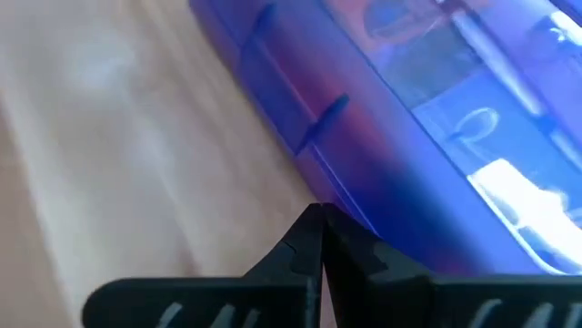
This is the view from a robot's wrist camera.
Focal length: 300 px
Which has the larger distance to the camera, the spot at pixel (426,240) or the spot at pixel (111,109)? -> spot at pixel (111,109)
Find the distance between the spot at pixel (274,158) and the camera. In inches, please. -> 5.2
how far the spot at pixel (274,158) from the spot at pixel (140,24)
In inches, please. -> 3.9
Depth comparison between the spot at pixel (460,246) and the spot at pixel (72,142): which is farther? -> spot at pixel (72,142)
